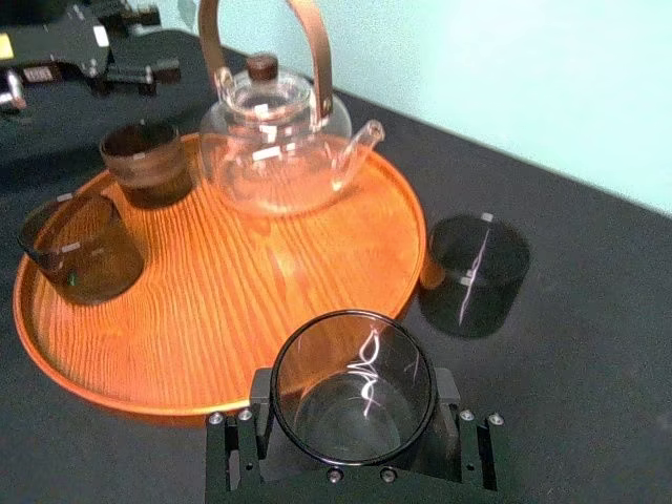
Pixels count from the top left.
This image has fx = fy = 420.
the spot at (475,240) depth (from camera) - 298 millimeters
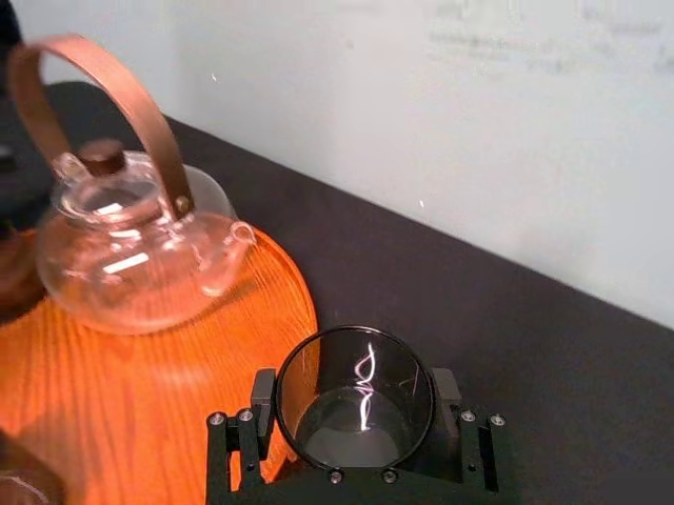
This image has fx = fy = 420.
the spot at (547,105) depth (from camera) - 277 millimeters
